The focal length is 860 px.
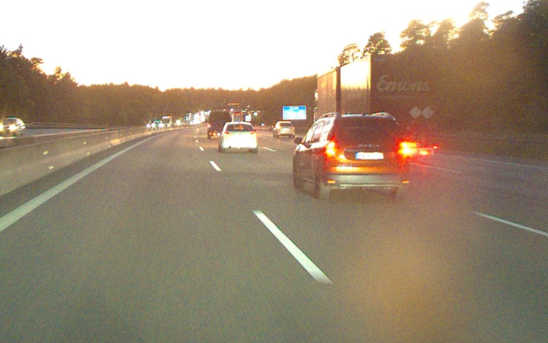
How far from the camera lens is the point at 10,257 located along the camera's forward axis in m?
9.35

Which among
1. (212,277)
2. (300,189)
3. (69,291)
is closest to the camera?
(69,291)

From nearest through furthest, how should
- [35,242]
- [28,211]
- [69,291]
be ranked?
[69,291] < [35,242] < [28,211]

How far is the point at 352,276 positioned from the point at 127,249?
2.86 metres

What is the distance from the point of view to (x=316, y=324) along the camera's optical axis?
21.8ft

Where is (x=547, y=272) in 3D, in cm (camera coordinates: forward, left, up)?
(928, -282, -98)

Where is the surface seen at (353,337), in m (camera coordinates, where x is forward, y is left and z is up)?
(6.32, -0.56, -1.13)

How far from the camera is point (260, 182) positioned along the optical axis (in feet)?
70.5

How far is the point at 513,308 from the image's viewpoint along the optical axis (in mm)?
7528

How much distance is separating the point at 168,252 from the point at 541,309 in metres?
4.27

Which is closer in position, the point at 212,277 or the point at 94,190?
the point at 212,277

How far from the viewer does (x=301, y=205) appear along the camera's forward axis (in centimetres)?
1613

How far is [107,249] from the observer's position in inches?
398

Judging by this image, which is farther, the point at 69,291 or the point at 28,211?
the point at 28,211

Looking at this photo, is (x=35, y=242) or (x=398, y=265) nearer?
(x=398, y=265)

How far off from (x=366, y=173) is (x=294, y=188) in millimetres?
4837

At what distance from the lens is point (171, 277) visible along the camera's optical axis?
8.43 meters

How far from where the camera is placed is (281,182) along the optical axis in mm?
21795

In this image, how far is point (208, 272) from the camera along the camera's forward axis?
8798 mm

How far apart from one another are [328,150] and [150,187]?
5868mm

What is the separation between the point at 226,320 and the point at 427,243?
509 centimetres

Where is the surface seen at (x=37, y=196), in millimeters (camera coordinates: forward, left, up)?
(16685, 4687, -488)

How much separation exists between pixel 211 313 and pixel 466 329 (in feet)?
6.42
